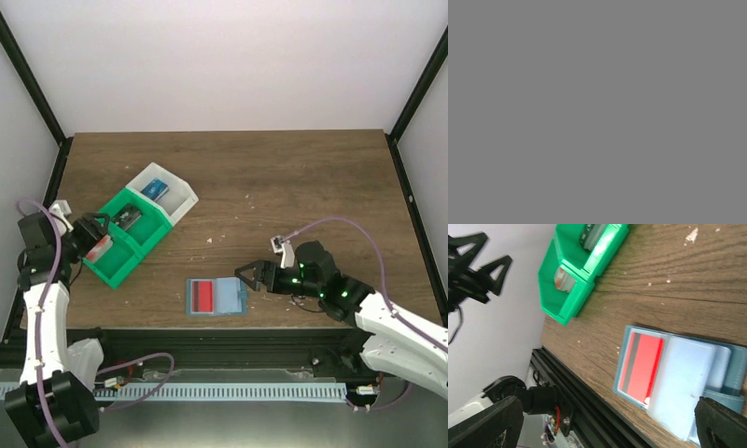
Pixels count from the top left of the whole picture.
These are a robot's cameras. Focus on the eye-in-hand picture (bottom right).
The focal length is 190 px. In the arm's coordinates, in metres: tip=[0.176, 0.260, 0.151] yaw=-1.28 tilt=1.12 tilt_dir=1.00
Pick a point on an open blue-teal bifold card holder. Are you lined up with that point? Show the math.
Open blue-teal bifold card holder: pixel (681, 384)
Going straight down, the gripper lands at: (725, 405)
Error right in the picture ≈ -0.037 m
Error up in the picture ≈ 0.019 m
Picture right, in the arm's axes = (cos(yaw), sin(yaw)) = (cos(-1.28), sin(-1.28)) = (0.287, -0.958)
Picture up, in the arm's axes = (-sin(yaw), cos(yaw)) = (0.958, 0.287)
Move = error right × picture right + error up × picture up = -0.037 × (0.287, -0.958) + 0.019 × (0.958, 0.287) = (0.008, 0.041) m
Goal = tip + move = (0.176, 0.260) + (0.008, 0.041) = (0.184, 0.301) m
Length of the move = √(0.008² + 0.041²) = 0.042 m
Lined up (within 0.02 m)? 0.042 ≥ 0.02, so no
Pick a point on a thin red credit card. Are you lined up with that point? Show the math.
Thin red credit card: pixel (641, 365)
Going straight down, the gripper lands at: (725, 405)
Error right in the picture ≈ -0.098 m
Error up in the picture ≈ 0.048 m
Picture right, in the arm's axes = (cos(yaw), sin(yaw)) = (cos(-1.28), sin(-1.28)) = (0.287, -0.958)
Picture up, in the arm's axes = (-sin(yaw), cos(yaw)) = (0.958, 0.287)
Move = error right × picture right + error up × picture up = -0.098 × (0.287, -0.958) + 0.048 × (0.958, 0.287) = (0.018, 0.108) m
Goal = tip + move = (0.176, 0.260) + (0.018, 0.108) = (0.194, 0.368) m
Length of the move = √(0.018² + 0.108²) = 0.109 m
Lined up (within 0.02 m)? 0.109 ≥ 0.02, so no
